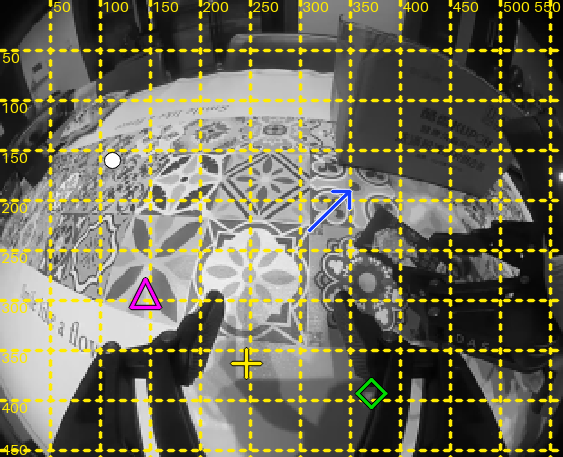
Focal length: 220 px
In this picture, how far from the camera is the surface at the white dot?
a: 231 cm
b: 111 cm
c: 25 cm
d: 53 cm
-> c
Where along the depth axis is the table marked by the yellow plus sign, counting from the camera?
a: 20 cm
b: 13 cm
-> b
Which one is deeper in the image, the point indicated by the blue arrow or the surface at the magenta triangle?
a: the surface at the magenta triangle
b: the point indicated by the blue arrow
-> b
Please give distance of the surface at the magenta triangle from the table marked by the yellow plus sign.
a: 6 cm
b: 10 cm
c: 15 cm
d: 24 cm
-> b
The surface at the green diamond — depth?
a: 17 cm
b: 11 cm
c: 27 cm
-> b
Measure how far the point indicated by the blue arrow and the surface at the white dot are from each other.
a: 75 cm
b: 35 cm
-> b
